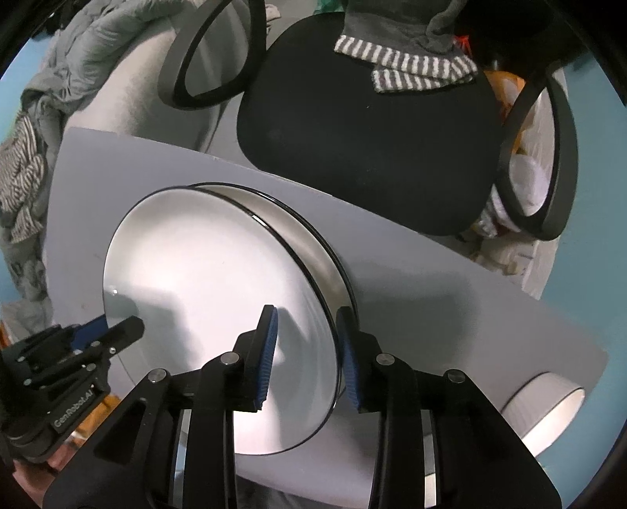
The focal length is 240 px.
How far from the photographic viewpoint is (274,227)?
11.4 centimetres

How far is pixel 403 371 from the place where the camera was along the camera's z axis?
0.223 ft

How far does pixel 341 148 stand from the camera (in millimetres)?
331

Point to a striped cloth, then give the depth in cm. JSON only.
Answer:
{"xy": [408, 71], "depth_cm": 26.8}

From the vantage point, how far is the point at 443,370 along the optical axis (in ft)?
0.475

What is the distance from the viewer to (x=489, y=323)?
0.132 meters

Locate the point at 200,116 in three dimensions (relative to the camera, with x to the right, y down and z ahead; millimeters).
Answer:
(-361, -477, 674)

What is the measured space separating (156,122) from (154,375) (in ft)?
2.407

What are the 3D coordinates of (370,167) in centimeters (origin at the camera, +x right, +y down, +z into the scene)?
(9.7, -12.9, 33.0)

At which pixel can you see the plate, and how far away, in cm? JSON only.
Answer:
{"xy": [211, 282], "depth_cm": 13.0}

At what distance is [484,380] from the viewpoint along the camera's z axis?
0.139 metres

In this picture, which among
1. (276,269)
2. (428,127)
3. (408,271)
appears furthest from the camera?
(428,127)

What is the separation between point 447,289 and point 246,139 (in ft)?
1.171

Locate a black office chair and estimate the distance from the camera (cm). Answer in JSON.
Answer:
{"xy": [352, 137], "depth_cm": 32.4}

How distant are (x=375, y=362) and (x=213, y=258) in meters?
0.097

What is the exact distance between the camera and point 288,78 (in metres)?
0.315

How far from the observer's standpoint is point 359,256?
0.142 m

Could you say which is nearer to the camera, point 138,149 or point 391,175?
point 138,149

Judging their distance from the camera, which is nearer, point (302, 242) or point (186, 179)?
point (302, 242)

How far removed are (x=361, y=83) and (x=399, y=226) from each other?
305mm
